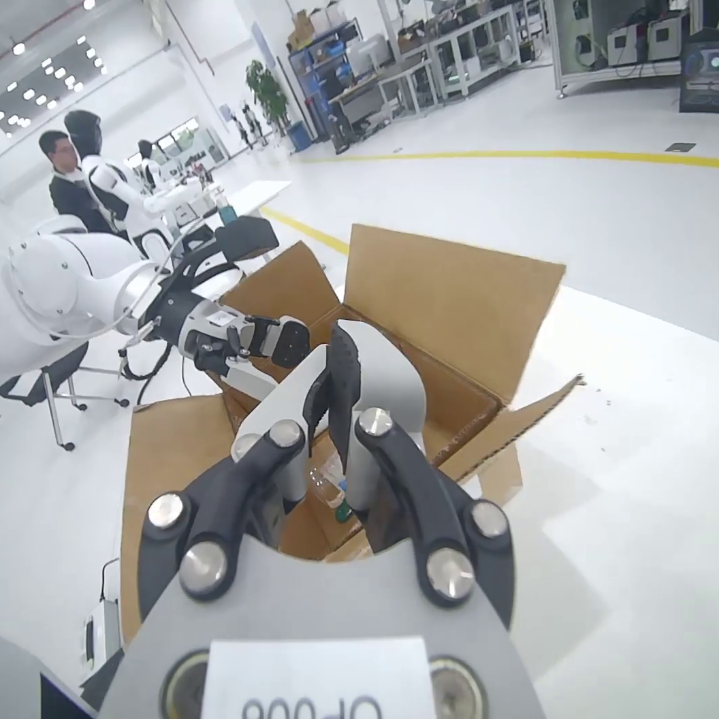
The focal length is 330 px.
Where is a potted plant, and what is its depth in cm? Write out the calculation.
Position in the image: (269, 96)
Edge pixels: (251, 62), (286, 129)
Apparent size = √((286 - 251)² + (129 - 62)²) = 76 px
Actual size ≈ 112.9 cm
Distance from the camera = focal length × actual size / apparent size = 330 × 112.9 / 76 = 490.2 cm
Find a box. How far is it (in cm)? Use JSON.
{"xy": [463, 310], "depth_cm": 29.4}
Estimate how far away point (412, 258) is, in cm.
33.4
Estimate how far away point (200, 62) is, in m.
5.08
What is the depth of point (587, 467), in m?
0.35
